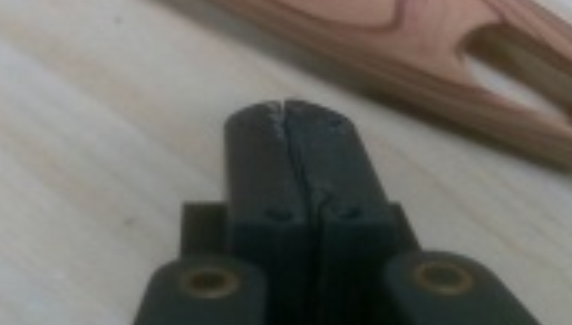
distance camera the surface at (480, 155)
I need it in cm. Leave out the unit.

12.4

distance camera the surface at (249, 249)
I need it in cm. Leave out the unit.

7.9

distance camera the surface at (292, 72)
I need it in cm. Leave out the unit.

12.3

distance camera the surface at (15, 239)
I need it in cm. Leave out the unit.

12.8

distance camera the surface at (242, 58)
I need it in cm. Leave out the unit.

12.3

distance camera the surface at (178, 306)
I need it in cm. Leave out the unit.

6.9

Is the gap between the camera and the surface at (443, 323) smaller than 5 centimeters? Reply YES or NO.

NO.

